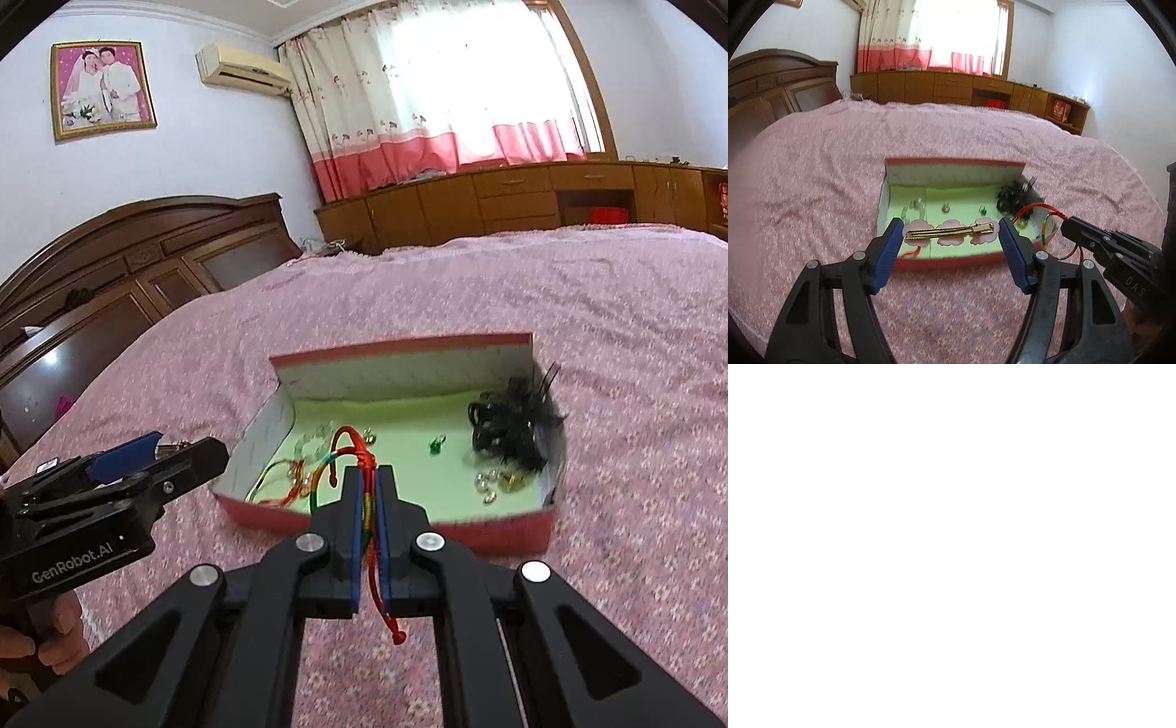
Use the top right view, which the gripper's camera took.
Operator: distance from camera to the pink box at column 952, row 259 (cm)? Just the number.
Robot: 19.3
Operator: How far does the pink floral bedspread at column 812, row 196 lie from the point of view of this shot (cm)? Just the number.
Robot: 28.3
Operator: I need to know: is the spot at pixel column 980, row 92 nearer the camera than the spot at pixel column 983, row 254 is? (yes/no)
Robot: No.
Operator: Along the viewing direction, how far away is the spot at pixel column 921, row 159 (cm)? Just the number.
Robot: 29.0
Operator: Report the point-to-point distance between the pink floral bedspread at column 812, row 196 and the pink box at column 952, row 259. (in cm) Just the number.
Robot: 31.6
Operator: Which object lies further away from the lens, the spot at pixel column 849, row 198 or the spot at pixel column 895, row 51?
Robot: spot at pixel column 895, row 51
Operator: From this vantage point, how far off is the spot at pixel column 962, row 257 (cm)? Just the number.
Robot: 19.3
